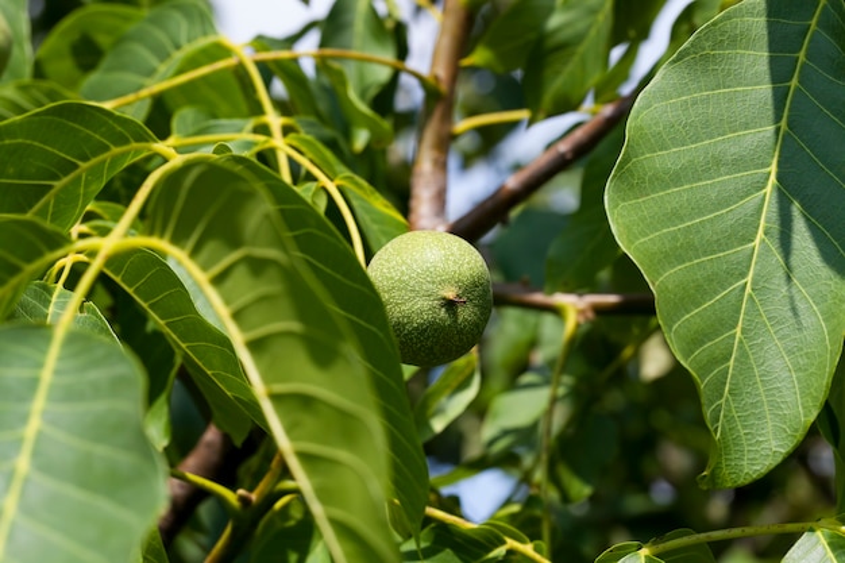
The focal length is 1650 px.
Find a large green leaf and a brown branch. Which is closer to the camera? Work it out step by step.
Large green leaf: at (363, 327), depth ~ 45.7 cm
Brown branch: at (540, 172), depth ~ 73.0 cm
Compare the depths: 45.7 < 73.0
Answer: large green leaf
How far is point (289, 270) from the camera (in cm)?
42.7
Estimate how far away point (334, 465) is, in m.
0.422
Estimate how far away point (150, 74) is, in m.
0.725
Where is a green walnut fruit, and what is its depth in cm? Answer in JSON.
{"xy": [432, 295], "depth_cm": 54.2}
